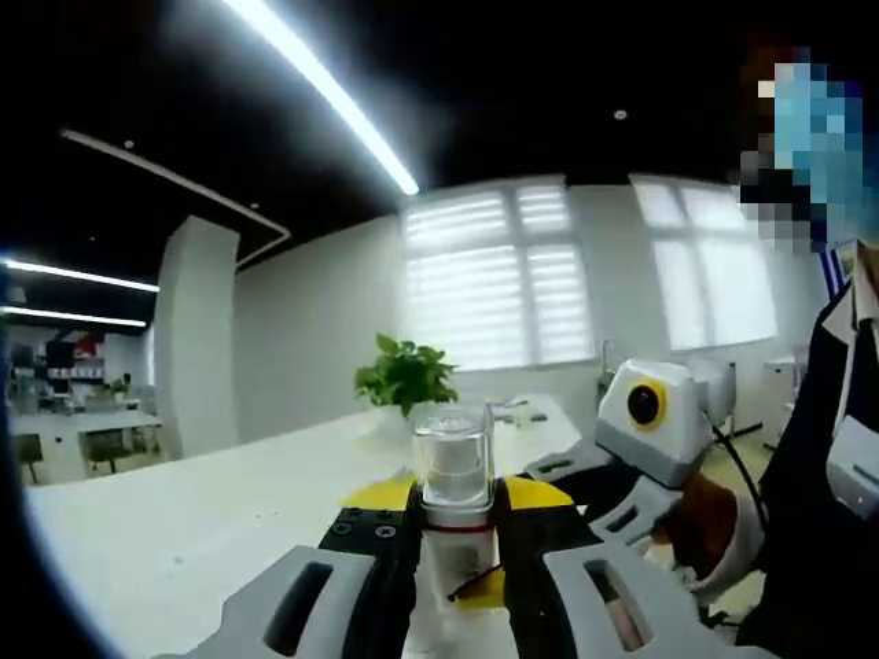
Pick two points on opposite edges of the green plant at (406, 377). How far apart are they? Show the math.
Real span ~ 33.2 cm
Opposite edges: (369, 365), (456, 394)
Apparent span = sqrt((456 - 369)**2 + (394 - 365)**2) = 92 px
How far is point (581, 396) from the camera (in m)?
2.240
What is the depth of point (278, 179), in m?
1.899
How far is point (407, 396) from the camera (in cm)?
90.3
